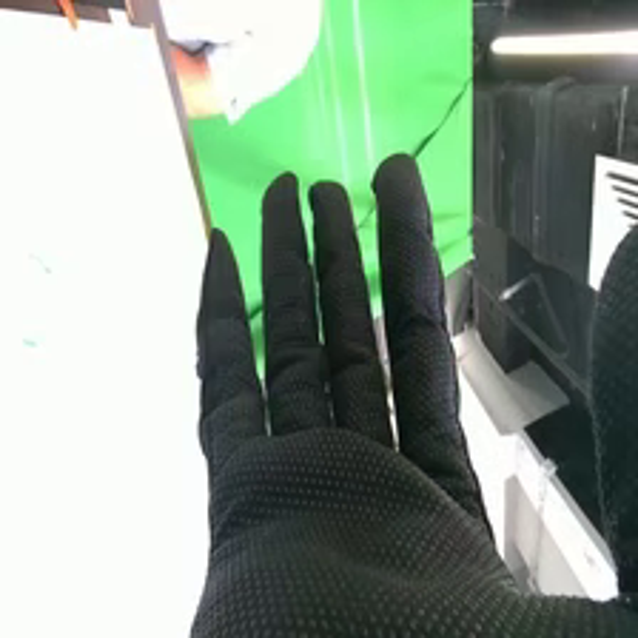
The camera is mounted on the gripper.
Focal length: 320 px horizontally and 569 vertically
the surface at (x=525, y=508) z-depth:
2.53 metres.
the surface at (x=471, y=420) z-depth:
2.78 metres.
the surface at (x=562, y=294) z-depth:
2.09 metres.
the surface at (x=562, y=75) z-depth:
1.66 metres.
